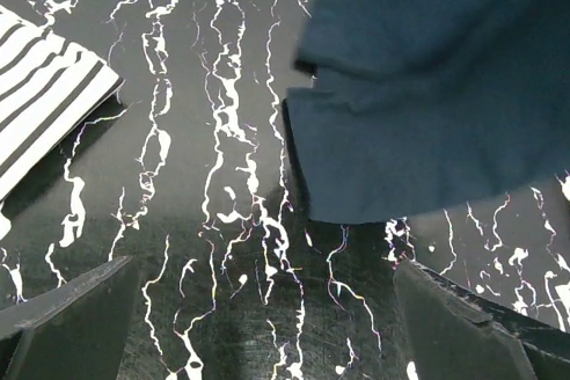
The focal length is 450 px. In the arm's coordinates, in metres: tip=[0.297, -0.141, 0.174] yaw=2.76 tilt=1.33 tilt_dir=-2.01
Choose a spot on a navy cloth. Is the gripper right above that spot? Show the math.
Navy cloth: pixel (403, 96)
Spot straight below the gripper: (214, 356)
Offset right in the picture: about 0.154 m
Offset up in the picture: about 0.230 m
Picture right, in the arm's axes = (cos(yaw), sin(yaw)) = (cos(2.76), sin(2.76)) = (-0.928, 0.372)
Picture up, in the arm's axes = (-sin(yaw), cos(yaw)) = (-0.372, -0.928)
Move = offset right * picture right + offset up * picture up = 0.154 * (-0.928, 0.372) + 0.230 * (-0.372, -0.928) = (-0.228, -0.156) m
Goal = tip + move = (0.297, -0.141) + (-0.228, -0.156) = (0.069, -0.297) m
Length of the move = sqrt((-0.228)^2 + (-0.156)^2) = 0.276 m
Lined up (within 0.02 m)? 0.276 >= 0.02, so no
